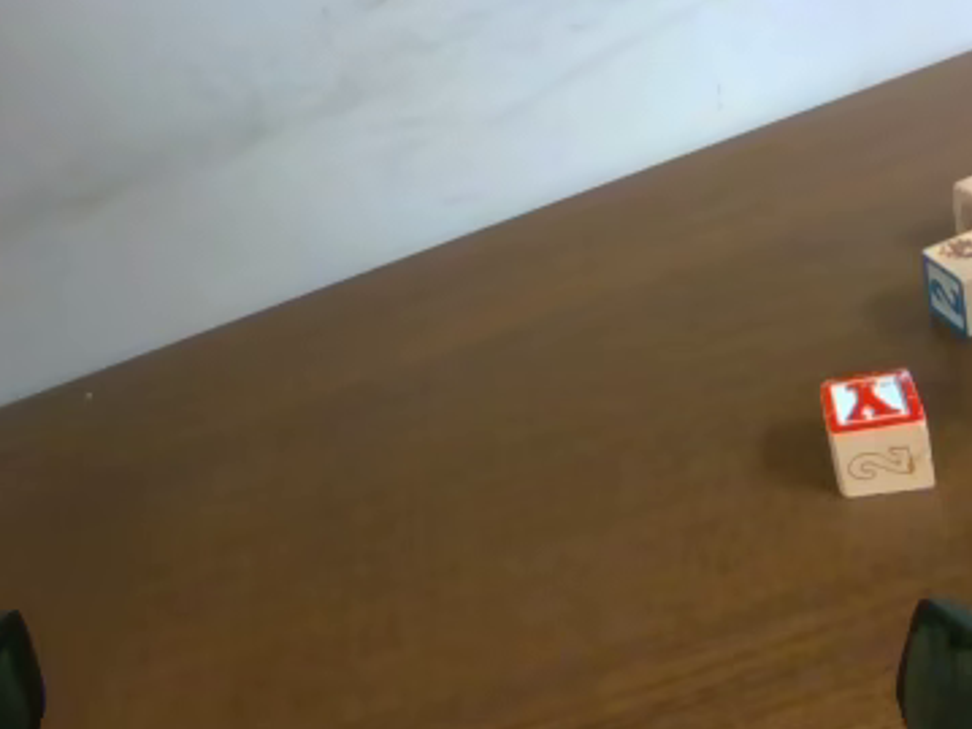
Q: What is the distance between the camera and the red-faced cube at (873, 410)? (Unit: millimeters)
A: 300 mm.
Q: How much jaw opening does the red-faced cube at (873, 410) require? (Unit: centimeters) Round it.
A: 3 cm or so.
